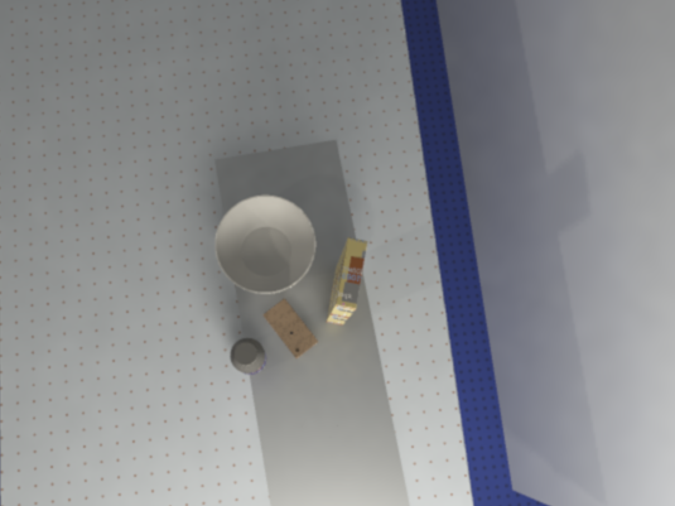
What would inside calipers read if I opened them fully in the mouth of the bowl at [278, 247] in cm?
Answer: 14.6 centimetres
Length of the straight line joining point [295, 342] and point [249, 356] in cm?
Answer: 14.6 centimetres
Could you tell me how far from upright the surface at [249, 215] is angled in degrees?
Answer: 35°
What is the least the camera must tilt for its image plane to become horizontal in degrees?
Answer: 12°
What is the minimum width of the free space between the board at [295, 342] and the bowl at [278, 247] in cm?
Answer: 2.5 centimetres
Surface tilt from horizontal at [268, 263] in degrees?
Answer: 0°
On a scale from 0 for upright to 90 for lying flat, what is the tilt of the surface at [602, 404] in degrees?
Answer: 0°
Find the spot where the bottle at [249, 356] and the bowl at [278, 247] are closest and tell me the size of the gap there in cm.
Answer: 6.8 centimetres
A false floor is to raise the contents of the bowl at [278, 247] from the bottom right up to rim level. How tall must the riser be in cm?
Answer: 5.6 centimetres
